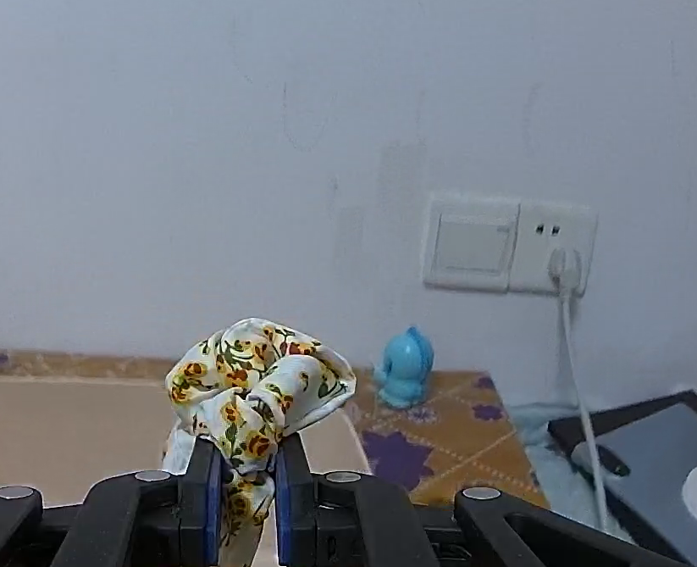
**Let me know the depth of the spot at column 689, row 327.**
about 0.654 meters

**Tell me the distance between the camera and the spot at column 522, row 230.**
about 0.599 meters

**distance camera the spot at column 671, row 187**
about 0.598 meters

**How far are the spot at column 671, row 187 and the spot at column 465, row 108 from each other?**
about 0.241 meters

